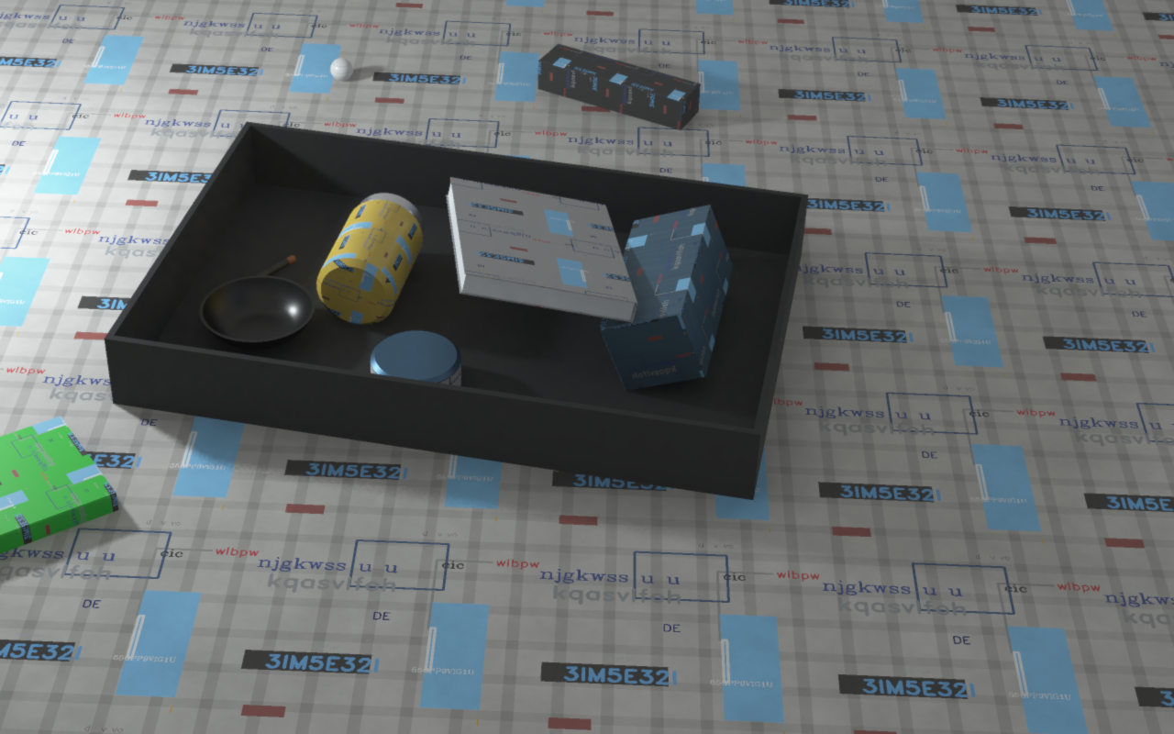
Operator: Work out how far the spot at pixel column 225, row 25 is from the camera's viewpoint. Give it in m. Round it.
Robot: 2.5 m
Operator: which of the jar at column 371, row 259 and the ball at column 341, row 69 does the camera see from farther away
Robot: The ball
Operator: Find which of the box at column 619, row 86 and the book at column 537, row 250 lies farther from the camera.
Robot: The box
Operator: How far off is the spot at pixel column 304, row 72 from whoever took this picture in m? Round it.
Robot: 2.4 m
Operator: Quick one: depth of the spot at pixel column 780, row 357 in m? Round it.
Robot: 2.0 m
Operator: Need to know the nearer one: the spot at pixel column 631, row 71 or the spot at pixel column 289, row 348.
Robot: The spot at pixel column 289, row 348
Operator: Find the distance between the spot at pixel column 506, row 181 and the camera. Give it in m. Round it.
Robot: 2.1 m
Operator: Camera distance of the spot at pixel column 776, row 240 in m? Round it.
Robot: 2.1 m
